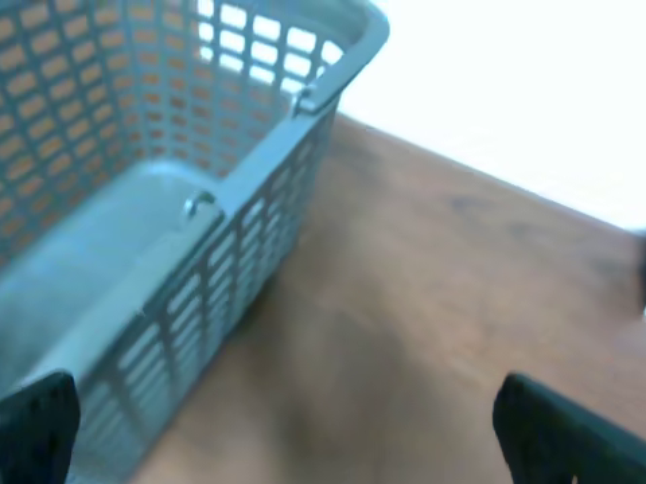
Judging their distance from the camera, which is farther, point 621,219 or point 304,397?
point 621,219

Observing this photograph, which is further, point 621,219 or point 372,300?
point 621,219

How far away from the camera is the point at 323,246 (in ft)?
1.75

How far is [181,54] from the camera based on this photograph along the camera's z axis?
436mm

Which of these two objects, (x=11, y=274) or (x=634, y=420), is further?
(x=634, y=420)

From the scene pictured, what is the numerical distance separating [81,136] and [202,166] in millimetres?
141

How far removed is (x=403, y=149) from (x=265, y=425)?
1.503ft

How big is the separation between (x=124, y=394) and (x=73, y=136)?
0.32 m

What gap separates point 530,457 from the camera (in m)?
0.09

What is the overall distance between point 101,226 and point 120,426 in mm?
289

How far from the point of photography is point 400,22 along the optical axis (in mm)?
599

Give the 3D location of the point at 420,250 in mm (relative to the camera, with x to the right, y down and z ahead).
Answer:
(119, 11, 555)

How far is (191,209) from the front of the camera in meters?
0.18

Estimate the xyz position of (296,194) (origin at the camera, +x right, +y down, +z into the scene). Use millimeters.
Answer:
(-23, -40, 366)

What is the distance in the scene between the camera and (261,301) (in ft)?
1.54

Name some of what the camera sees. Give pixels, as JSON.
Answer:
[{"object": "grey mesh basket", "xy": [240, 269]}]

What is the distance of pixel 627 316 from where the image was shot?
542mm

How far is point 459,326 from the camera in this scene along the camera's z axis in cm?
49.5
